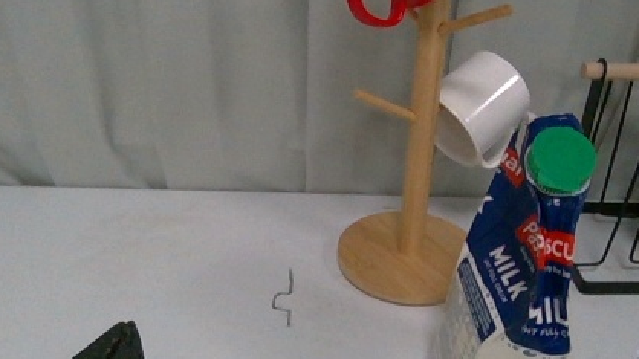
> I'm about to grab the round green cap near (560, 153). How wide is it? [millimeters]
Roughly 30 mm
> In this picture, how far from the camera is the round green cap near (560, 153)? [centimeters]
Roughly 28.2 cm
